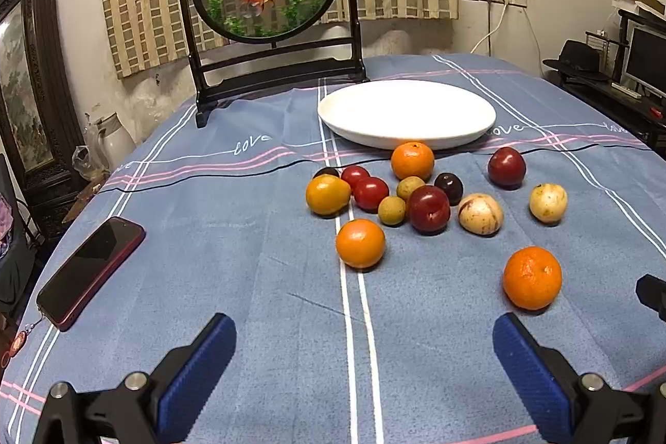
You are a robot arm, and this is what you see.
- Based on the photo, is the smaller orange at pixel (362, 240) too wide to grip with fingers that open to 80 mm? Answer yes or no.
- No.
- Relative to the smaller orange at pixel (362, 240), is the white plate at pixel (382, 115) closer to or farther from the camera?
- Farther.
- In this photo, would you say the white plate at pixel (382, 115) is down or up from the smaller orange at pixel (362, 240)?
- Up.
